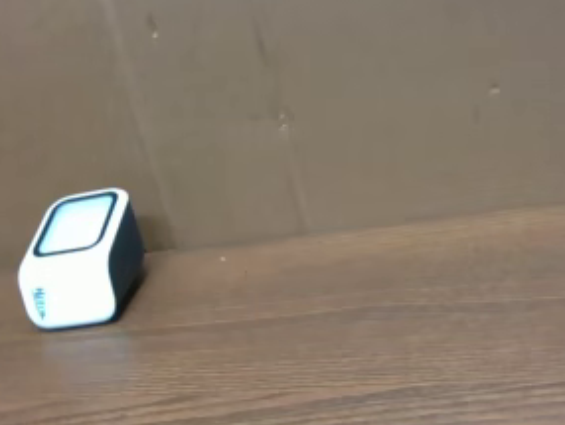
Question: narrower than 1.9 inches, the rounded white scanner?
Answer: No

